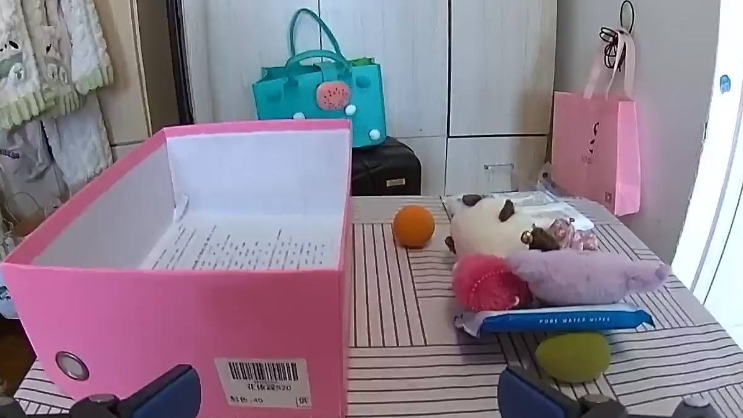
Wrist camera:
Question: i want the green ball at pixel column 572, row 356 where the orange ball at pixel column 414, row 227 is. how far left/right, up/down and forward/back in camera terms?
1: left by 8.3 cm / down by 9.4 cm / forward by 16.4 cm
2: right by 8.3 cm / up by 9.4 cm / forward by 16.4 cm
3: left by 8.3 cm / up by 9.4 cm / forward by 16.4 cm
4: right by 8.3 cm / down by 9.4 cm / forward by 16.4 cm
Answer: 3

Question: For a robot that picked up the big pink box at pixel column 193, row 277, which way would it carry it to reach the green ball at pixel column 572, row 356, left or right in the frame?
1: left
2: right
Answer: 2

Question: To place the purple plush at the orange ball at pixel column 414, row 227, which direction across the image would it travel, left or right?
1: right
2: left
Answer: 2

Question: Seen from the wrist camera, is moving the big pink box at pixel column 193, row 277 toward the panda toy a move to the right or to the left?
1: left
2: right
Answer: 2

